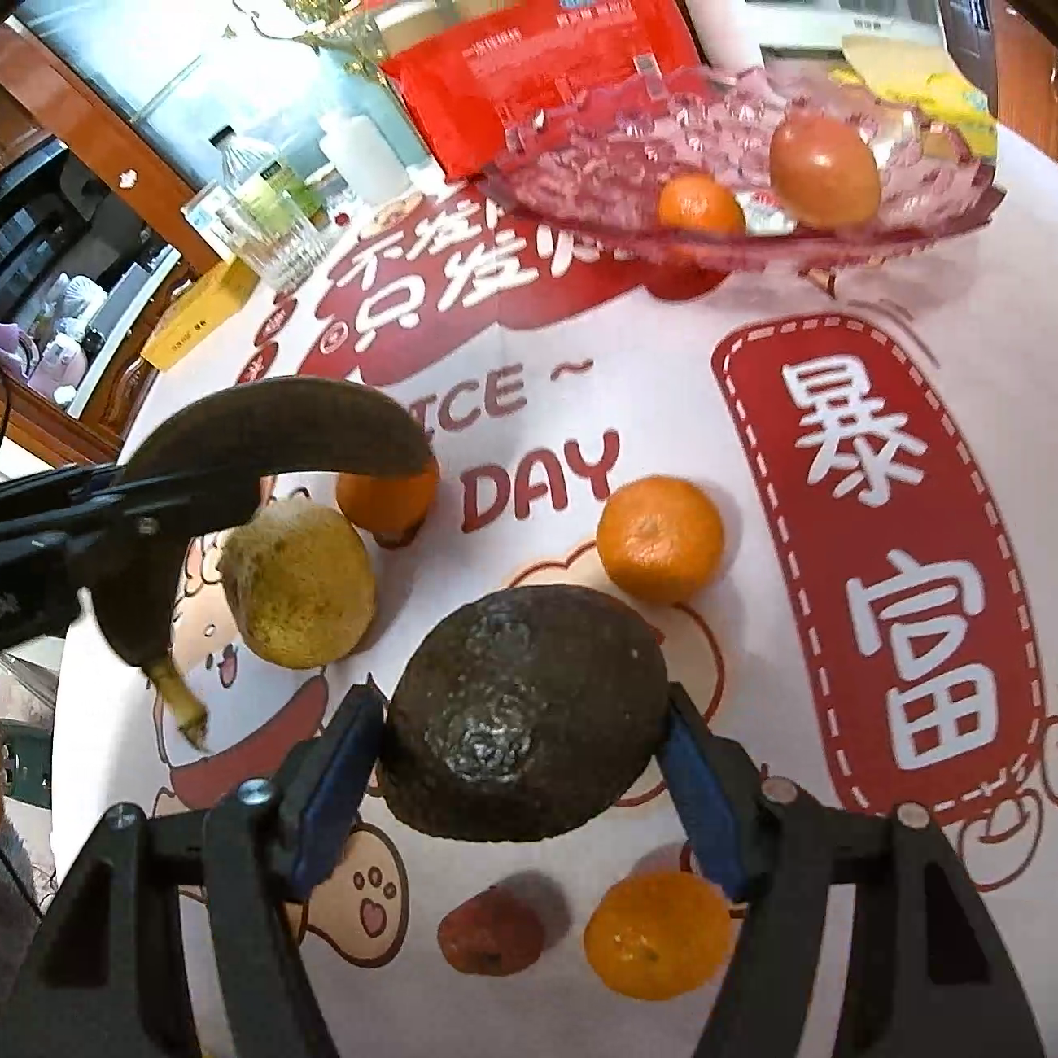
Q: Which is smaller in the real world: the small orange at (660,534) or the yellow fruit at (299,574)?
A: the small orange
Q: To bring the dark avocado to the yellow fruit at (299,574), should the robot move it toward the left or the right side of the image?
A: left
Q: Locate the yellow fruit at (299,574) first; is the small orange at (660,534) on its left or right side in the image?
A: right
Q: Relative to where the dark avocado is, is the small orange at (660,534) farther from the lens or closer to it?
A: farther
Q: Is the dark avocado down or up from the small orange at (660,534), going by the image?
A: down
